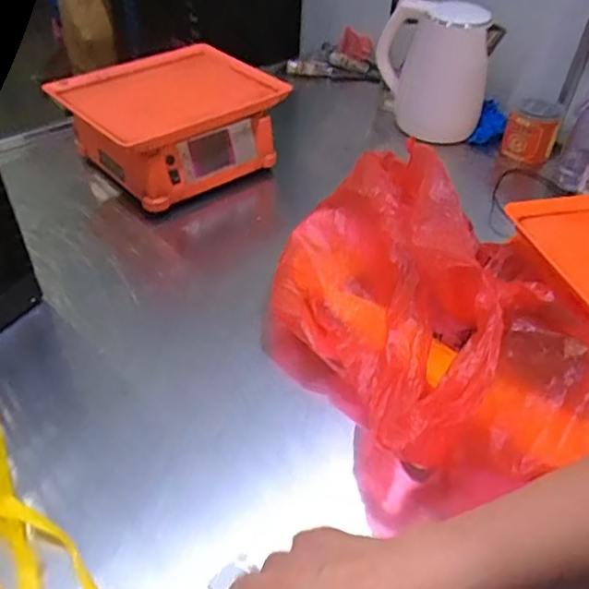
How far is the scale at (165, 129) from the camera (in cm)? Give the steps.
Edges: (76, 145), (291, 87)
Physical size ≈ 36.8 cm
Apparent size = sqrt((291 - 76)^2 + (145 - 87)^2) = 223 px
Focal length ≈ 560 px
Depth = focal length * physical size / apparent size = 560 * 36.8 / 223 = 92.4 cm
